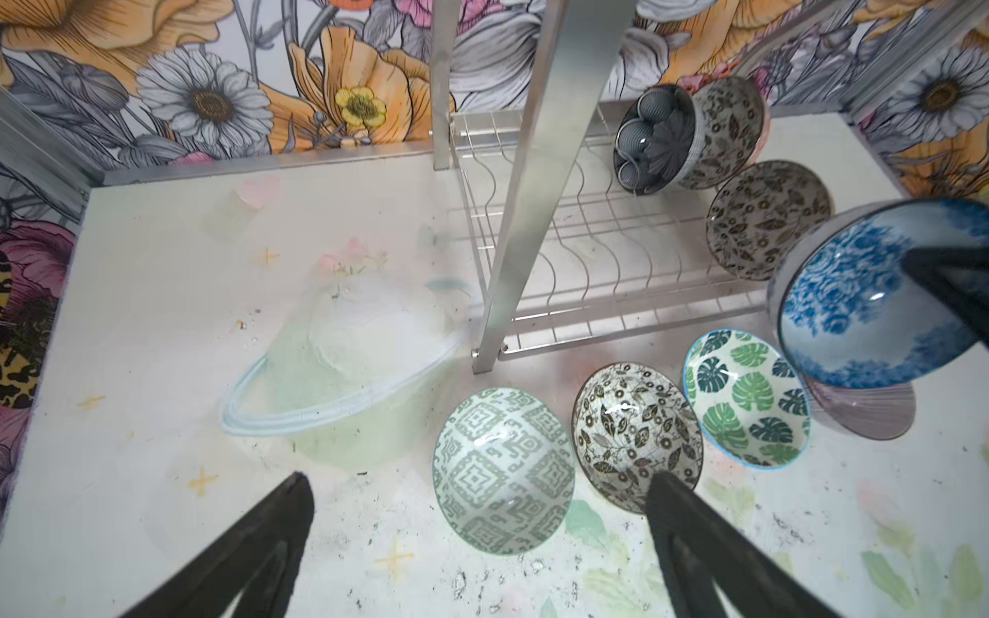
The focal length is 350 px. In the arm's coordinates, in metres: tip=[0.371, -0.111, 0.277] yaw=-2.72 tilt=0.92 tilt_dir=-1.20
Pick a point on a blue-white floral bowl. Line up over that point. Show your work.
Blue-white floral bowl: pixel (867, 333)
Spot straight below the gripper: (460, 486)
Error right in the picture ≈ 0.274 m
Error up in the picture ≈ 0.088 m
Picture right, in the arm's axes = (cos(yaw), sin(yaw)) = (cos(-2.72), sin(-2.72)) = (-0.912, -0.409)
Picture up, in the arm's axes = (-sin(yaw), cos(yaw)) = (0.409, -0.912)
Move = error right × picture right + error up × picture up = 0.274 × (-0.912, -0.409) + 0.088 × (0.409, -0.912) = (-0.214, -0.192) m
Goal = tip + move = (0.371, -0.111) + (-0.214, -0.192) = (0.157, -0.303) m
Length of the move = √((-0.214)² + (-0.192)²) = 0.288 m
Lined up already (within 0.02 m)? 0.288 ≥ 0.02, so no
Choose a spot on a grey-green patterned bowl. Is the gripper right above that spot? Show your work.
Grey-green patterned bowl: pixel (743, 387)
Spot straight below the gripper: (460, 486)
Error right in the picture ≈ 0.303 m
Error up in the picture ≈ 0.087 m
Picture right, in the arm's axes = (cos(yaw), sin(yaw)) = (cos(-2.72), sin(-2.72)) = (-0.912, -0.409)
Picture up, in the arm's axes = (-sin(yaw), cos(yaw)) = (0.409, -0.912)
Move = error right × picture right + error up × picture up = 0.303 × (-0.912, -0.409) + 0.087 × (0.409, -0.912) = (-0.241, -0.203) m
Goal = tip + move = (0.371, -0.111) + (-0.241, -0.203) = (0.130, -0.314) m
Length of the move = √((-0.241)² + (-0.203)²) = 0.315 m
Lined up (within 0.02 m)? 0.315 ≥ 0.02, so no
